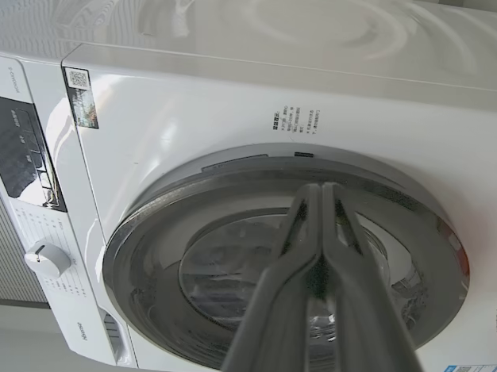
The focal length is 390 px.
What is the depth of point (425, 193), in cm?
45.3
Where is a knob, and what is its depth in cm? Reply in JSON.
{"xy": [47, 260], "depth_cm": 53.4}
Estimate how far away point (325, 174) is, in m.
0.400
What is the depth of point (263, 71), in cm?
41.7
